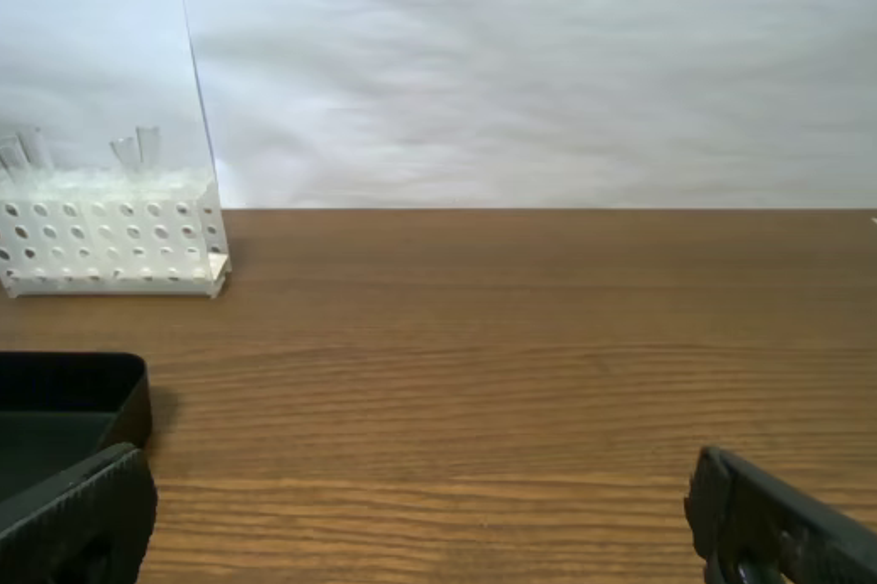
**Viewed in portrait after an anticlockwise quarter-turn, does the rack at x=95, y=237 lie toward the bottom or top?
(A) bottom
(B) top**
(A) bottom

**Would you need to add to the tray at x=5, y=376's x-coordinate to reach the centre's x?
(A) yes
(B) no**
(A) yes

